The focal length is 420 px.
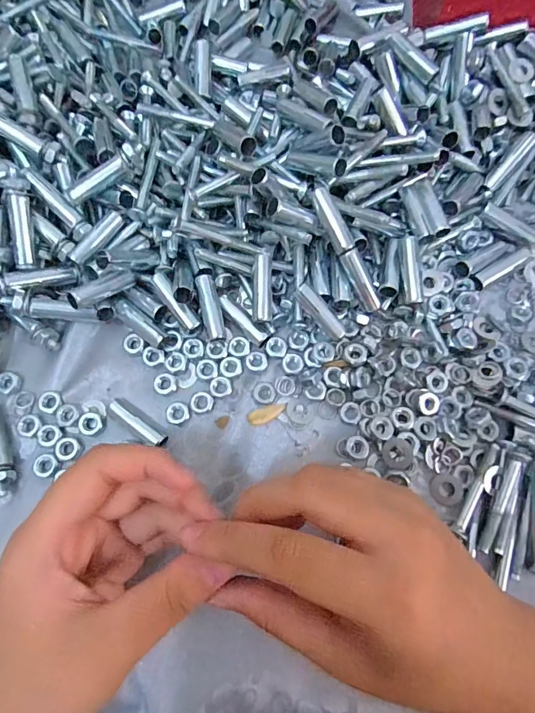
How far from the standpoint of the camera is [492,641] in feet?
0.53

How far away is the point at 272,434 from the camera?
0.797 feet

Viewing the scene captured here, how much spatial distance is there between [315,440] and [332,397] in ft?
0.09

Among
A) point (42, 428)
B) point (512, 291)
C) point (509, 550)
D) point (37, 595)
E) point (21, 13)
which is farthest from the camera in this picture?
point (21, 13)

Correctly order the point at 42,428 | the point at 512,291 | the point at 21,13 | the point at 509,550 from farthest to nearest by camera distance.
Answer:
the point at 21,13 > the point at 512,291 > the point at 42,428 > the point at 509,550

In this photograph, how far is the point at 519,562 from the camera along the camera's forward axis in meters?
0.22

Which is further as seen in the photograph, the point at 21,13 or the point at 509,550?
the point at 21,13

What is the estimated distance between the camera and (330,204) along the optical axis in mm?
239

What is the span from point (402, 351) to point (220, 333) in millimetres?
111

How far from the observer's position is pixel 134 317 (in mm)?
257

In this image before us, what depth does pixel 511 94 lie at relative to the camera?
0.28 meters

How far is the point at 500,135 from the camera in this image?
0.28 meters

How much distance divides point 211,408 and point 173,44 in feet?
0.95

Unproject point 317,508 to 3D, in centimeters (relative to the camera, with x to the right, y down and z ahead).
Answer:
(1.8, 5.5, 15.3)

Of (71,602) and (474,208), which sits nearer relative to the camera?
(71,602)

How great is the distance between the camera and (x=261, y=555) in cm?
14.5

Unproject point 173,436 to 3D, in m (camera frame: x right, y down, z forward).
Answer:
(-0.054, 0.046, 0.241)

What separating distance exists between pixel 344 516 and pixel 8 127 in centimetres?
28.8

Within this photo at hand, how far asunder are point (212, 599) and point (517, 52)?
0.36m

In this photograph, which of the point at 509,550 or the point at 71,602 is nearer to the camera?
the point at 71,602

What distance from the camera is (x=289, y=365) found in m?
0.26

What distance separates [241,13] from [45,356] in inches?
12.10

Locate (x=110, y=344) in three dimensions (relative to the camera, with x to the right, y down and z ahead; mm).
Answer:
(-98, -7, 260)
